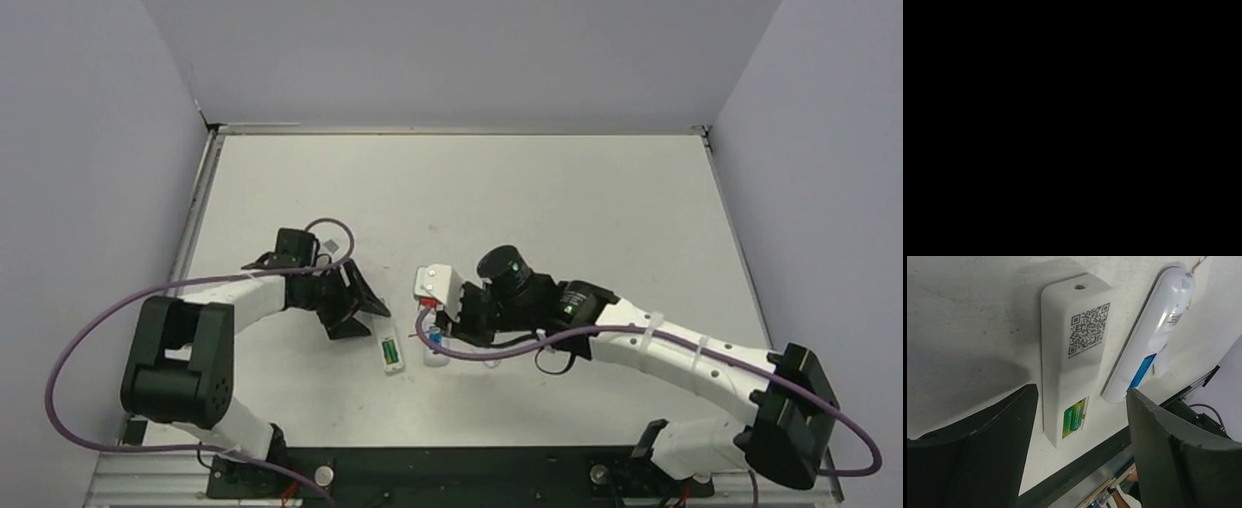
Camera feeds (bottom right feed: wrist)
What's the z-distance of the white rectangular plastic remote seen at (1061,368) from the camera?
13.3 cm
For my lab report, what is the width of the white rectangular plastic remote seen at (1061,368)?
3.8 cm
